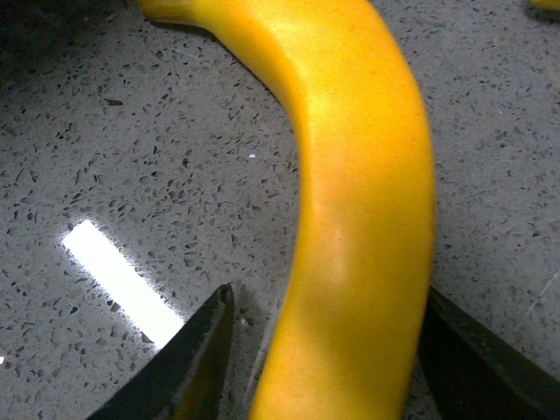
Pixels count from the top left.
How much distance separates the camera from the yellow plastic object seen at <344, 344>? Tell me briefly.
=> It's 7.5 centimetres away.
